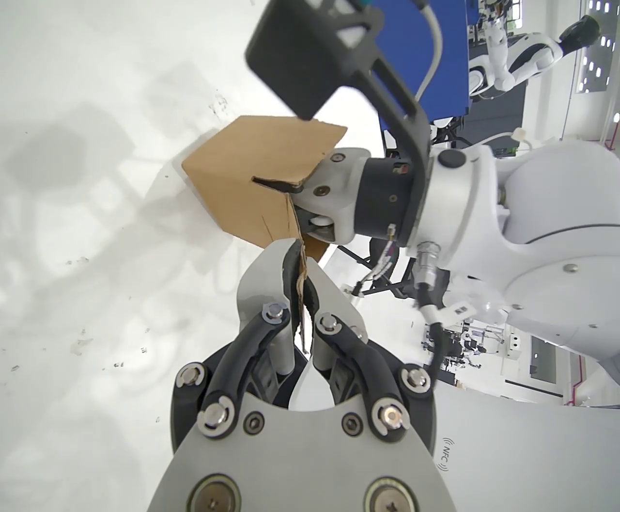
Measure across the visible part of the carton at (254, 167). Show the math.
Physical size ≈ 11.7 cm
Edges: (226, 232), (277, 117)
Size in pixels = √((277 − 226)² + (232 − 117)²) = 126 px
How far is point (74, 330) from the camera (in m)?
0.161
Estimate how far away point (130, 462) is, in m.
0.200
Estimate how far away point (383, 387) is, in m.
0.064
